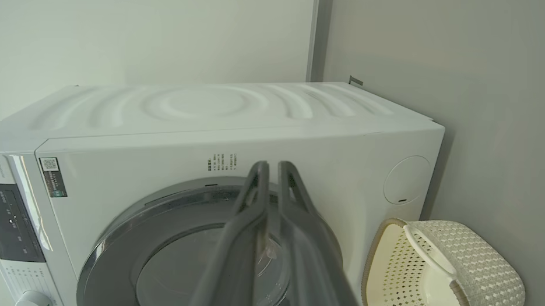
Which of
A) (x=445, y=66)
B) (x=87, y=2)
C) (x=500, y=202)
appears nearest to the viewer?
(x=500, y=202)

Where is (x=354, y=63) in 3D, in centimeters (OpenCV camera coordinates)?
(26.9, -29.8, 96.4)

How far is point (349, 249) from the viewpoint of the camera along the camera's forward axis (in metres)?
0.560

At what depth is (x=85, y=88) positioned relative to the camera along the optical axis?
0.758 m

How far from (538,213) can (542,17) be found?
0.918 ft

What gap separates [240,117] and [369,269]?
1.329ft

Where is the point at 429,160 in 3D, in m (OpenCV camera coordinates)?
(0.278, 0.014, 0.514)

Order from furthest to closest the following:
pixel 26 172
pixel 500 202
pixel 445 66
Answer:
pixel 445 66 > pixel 500 202 > pixel 26 172

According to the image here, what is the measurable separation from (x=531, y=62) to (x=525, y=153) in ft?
0.441

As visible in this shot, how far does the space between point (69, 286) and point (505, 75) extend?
32.33 inches

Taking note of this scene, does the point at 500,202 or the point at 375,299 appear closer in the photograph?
the point at 500,202

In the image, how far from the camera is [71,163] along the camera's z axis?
15.92 inches

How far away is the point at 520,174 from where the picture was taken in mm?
434

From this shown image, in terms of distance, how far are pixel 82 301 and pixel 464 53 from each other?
0.801 meters

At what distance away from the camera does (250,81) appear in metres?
0.990

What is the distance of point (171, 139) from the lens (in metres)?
0.440

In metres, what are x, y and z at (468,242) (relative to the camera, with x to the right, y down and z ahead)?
(0.330, 0.152, 0.479)

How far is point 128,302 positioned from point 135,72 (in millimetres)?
701

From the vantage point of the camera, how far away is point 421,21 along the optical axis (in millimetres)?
661

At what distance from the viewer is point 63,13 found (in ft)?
2.651

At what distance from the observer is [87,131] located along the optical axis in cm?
46.2
